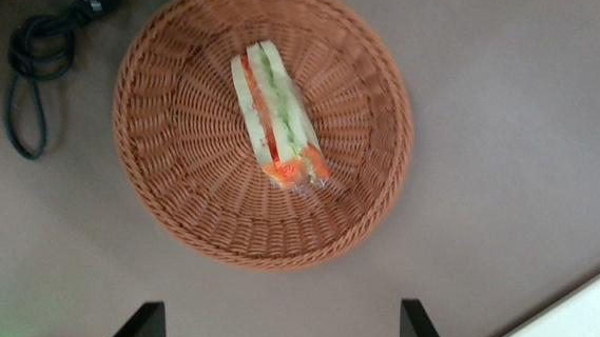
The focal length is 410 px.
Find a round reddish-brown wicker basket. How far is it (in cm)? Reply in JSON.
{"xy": [170, 97], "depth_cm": 42.8}
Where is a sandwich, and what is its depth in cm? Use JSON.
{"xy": [276, 126], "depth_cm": 33.3}
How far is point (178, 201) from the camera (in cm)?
43.8
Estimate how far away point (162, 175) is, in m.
0.434
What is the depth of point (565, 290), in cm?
47.8
